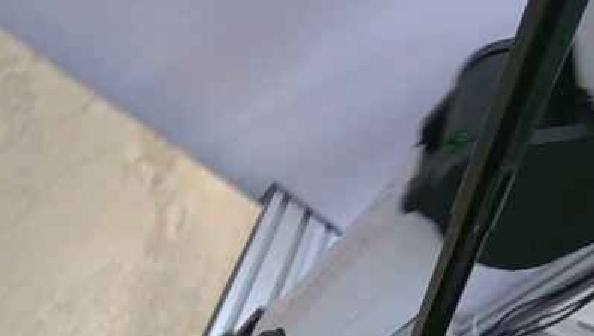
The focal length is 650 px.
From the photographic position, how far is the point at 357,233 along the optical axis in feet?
1.060

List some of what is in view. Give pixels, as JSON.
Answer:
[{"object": "thin black shaft", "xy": [503, 119]}]

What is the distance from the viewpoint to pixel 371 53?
625mm

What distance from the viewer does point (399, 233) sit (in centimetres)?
28.5

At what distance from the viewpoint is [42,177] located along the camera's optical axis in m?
0.601

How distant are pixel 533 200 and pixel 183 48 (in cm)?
49.0

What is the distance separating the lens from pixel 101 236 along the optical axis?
59.6 centimetres

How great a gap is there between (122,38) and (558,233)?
0.532m

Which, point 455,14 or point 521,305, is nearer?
point 455,14

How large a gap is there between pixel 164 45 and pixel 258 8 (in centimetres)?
10.8

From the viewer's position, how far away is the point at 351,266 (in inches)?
12.52

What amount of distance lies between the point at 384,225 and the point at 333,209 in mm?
452

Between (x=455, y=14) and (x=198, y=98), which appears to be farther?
(x=198, y=98)

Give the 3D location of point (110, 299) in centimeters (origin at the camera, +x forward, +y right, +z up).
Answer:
(56.3, -15.6, -11.2)

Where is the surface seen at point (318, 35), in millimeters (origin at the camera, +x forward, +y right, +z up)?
(627, 23, 123)

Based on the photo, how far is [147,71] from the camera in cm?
69.1

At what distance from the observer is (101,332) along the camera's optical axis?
1.774ft

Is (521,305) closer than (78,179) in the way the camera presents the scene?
No
